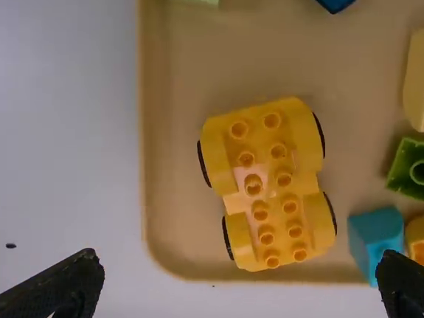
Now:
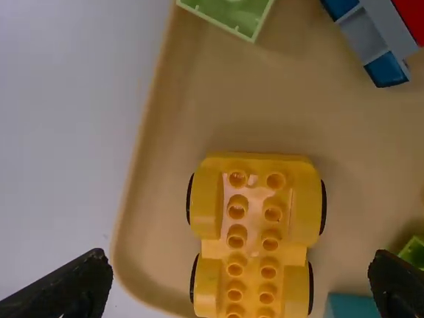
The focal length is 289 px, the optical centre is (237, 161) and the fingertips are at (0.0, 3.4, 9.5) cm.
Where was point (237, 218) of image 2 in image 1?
[248, 167]
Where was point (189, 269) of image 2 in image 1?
[220, 232]
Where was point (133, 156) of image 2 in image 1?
[140, 141]
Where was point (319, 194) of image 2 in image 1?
[313, 122]
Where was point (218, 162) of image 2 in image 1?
[217, 121]
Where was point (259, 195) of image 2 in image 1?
[261, 138]
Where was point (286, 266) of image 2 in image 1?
[304, 196]
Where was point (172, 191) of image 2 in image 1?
[185, 162]
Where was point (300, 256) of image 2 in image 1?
[313, 184]
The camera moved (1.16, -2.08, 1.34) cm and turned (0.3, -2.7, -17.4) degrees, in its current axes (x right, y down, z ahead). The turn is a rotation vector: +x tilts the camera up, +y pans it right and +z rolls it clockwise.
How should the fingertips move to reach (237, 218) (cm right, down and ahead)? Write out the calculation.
In image 1: (248, 167)
Lens distortion: small
Without the rotation = (248, 167) rotated by (-0.3, 2.7, 17.4) degrees = (259, 174)
Disparity in y = 174 - 218 = -44 px
Pixels from centre = 174 - 161 = 13 px
Depth = (focal length * move down - pixels from centre * move ahead) / disparity = (289 * (-2.08) - 13 * 1.34) / (-44) = (-601.12 - 17.42) / (-44) = -618.54 / (-44) = 14.1 cm
Right of the camera = (x - centre x) * depth / focal length = (237 - 237) * 14.1 / 289 = 0.0 cm
Down from the camera = (y - centre y) * depth / focal length = (218 - 161) * 14.1 / 289 = 2.8 cm
Offset = (right, down, depth) - fingertips = (0.0, 2.8, 14.1) - (0.0, 3.4, 9.5) = (0.0, -0.6, 4.6) cm
If I closed now, would that point be between the fingertips? no
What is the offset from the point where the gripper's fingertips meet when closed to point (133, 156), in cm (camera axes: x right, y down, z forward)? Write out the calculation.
In image 1: (140, 141)
Lens distortion: small
Without the rotation = (140, 141) rotated by (-0.3, 2.7, 17.4) degrees = (165, 117)
Disparity in y = 117 - 156 = -39 px
Pixels from centre = 117 - 161 = -44 px
Depth = (focal length * move down - pixels from centre * move ahead) / disparity = (289 * (-2.08) - (-44) * 1.34) / (-39) = (-601.12 - (-58.96)) / (-39) = -542.16 / (-39) = 13.9 cm
Right of the camera = (x - centre x) * depth / focal length = (133 - 237) * 13.9 / 289 = -5.0 cm
Down from the camera = (y - centre y) * depth / focal length = (156 - 161) * 13.9 / 289 = -0.2 cm
Offset = (right, down, depth) - fingertips = (-5.0, -0.2, 13.9) - (0.0, 3.4, 9.5) = (-5.0, -3.6, 4.4) cm
If I closed now, would that point be between the fingertips? no
